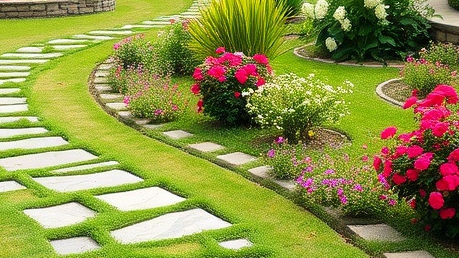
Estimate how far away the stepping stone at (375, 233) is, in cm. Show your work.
Edge pixels: (347, 226), (404, 238)
Physical size ≈ 34.0 cm
Apparent size = √((404 − 347)² + (238 − 226)²) = 58 px
Focal length ≈ 630 px
Depth = focal length × physical size / apparent size = 630 × 34.0 / 58 = 369.3 cm
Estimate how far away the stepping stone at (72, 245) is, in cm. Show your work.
Edge pixels: (53, 248), (97, 242)
Physical size ≈ 24.9 cm
Apparent size = √((97 − 53)² + (248 − 242)²) = 44 px
Depth = focal length × physical size / apparent size = 630 × 24.9 / 44 = 356.5 cm
